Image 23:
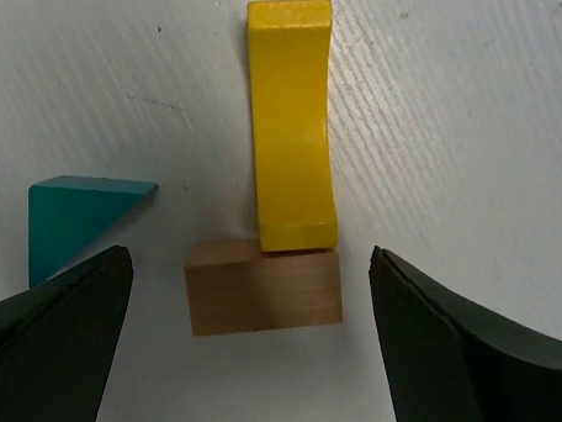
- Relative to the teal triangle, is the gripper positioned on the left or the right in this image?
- Right
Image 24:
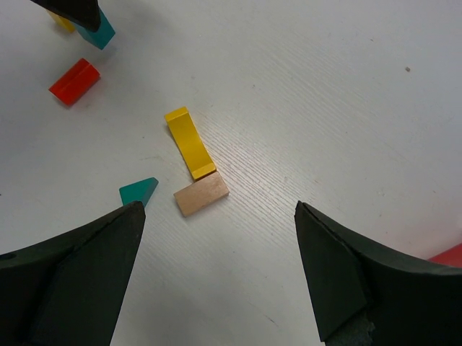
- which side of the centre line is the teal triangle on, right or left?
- Left
